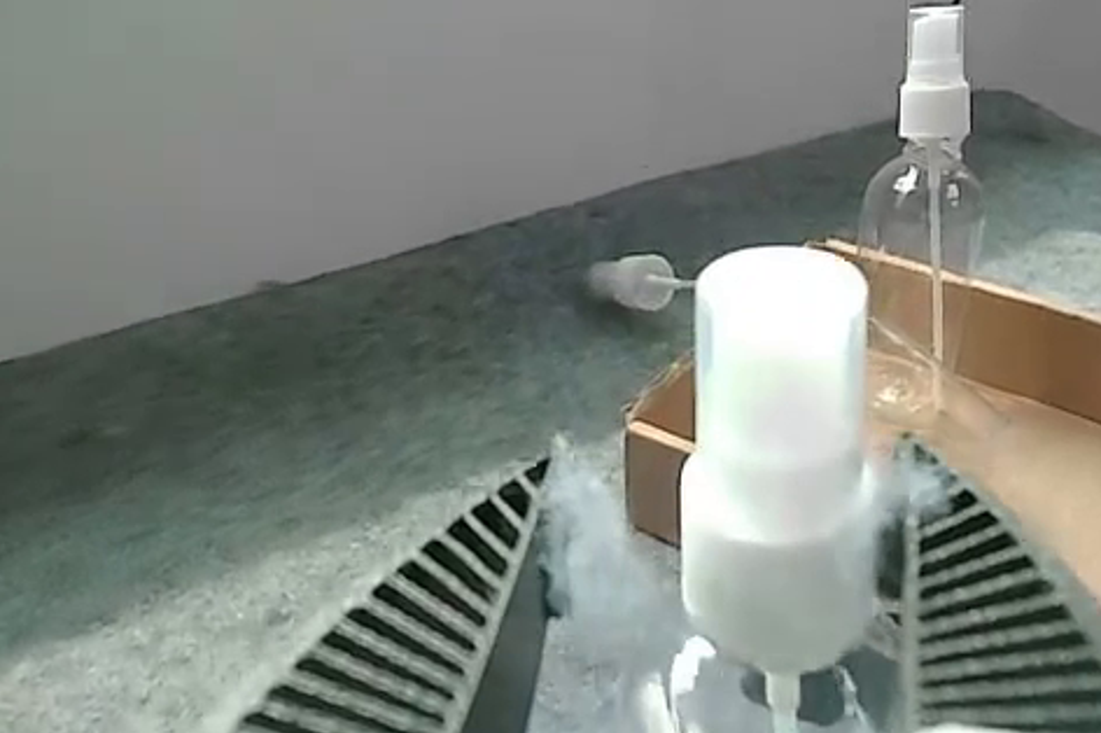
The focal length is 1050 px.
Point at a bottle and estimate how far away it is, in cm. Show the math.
Position in the image: (924, 199)
Opposite edges: (921, 8), (921, 426)
Size in pixels = 426 - 8 = 418 px
Real size ≈ 15.6 cm
Distance = focal length · real size / size in pixels = 1050 · 15.6 / 418 = 39.2 cm
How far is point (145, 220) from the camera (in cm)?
43.9
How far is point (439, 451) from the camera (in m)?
0.387
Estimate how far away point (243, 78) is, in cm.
43.8
